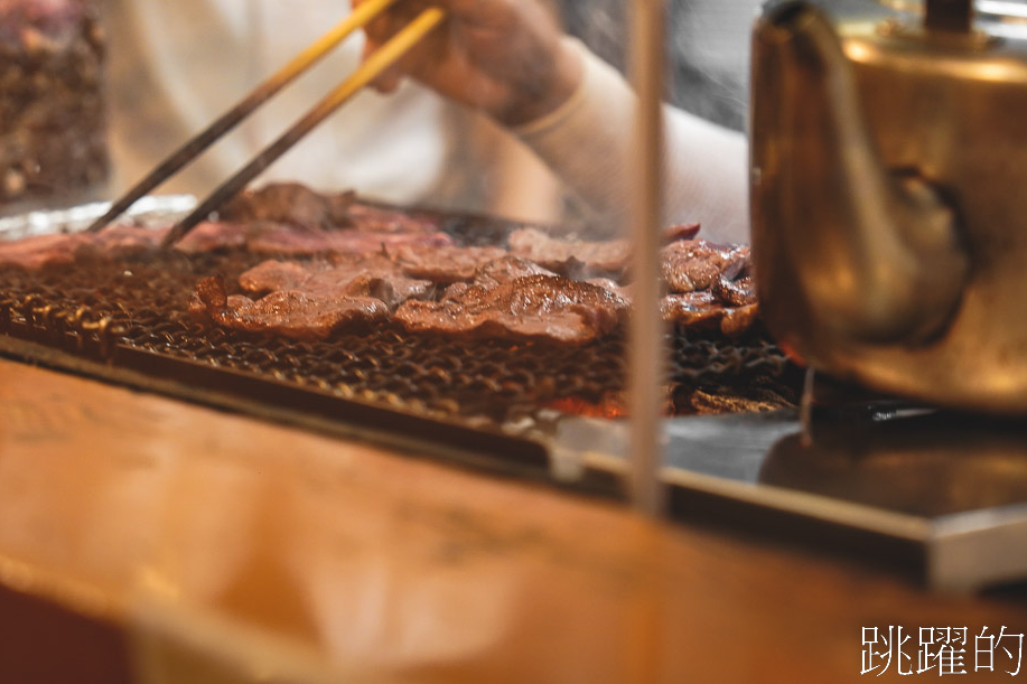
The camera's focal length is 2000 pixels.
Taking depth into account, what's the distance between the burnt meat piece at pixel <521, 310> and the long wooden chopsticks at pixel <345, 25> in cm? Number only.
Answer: 34
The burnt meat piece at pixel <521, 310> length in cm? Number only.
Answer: 12
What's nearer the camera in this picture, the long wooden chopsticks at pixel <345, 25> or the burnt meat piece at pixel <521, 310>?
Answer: burnt meat piece
